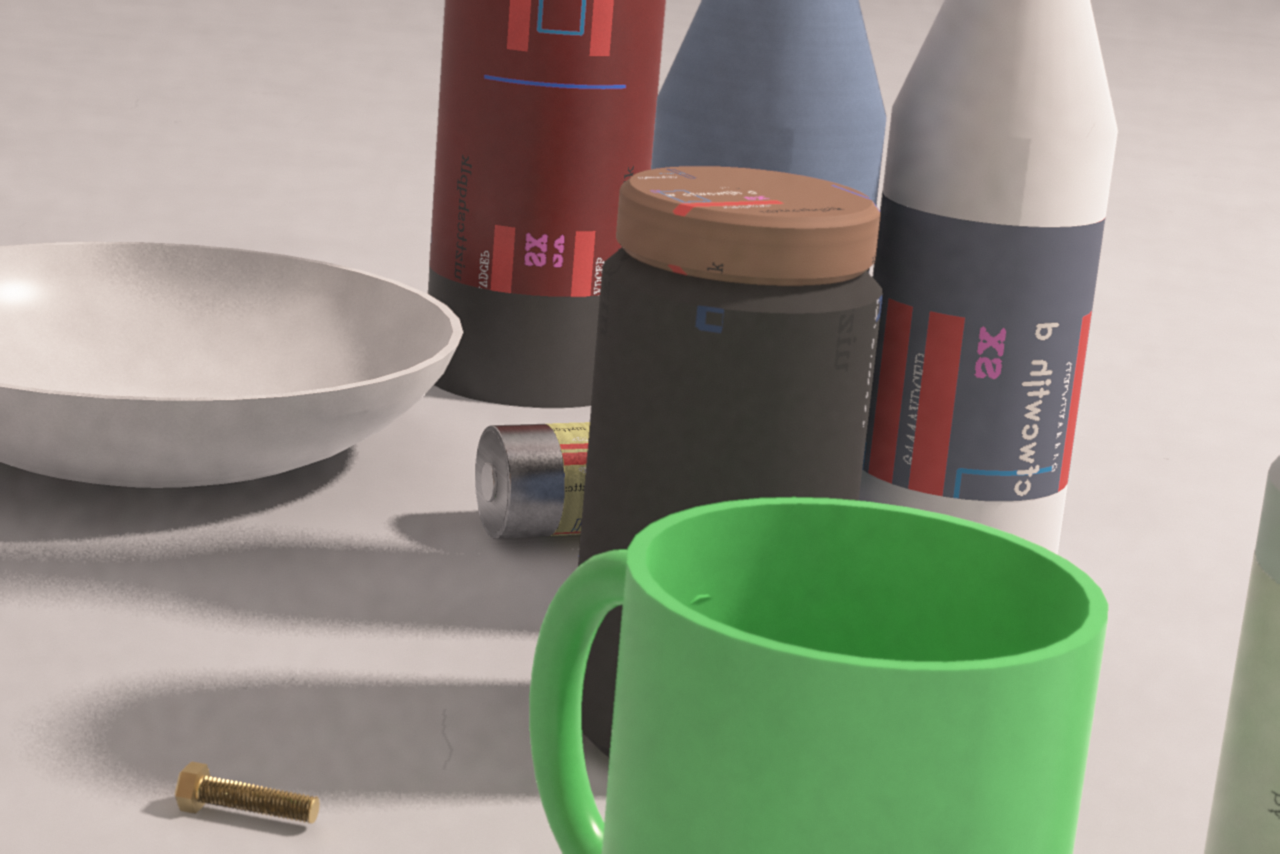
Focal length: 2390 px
**If you measured from the camera, would the bowl at pixel column 202, row 349 or the bolt at pixel column 240, row 796 be closer?
A. the bolt
B. the bowl**
A

**Depth-wise, which is further back, the mug at pixel column 818, row 720 or the surface at column 577, row 713?
A. the surface at column 577, row 713
B. the mug at pixel column 818, row 720**
A

**distance from camera to the surface at column 678, row 29?
A. 120.7 centimetres
B. 185.6 centimetres**
B

**Does the camera see the surface at column 105, row 636 from a shorter distance than the surface at column 667, row 317?
A. Yes
B. No**
B

**Which has the lower depth value, the surface at column 424, row 167 or the surface at column 1008, row 505?
A. the surface at column 1008, row 505
B. the surface at column 424, row 167**
A

**What is the depth value of the surface at column 668, row 60?
A. 168.6 centimetres
B. 110.2 centimetres
C. 257.8 centimetres
D. 394.3 centimetres**
A

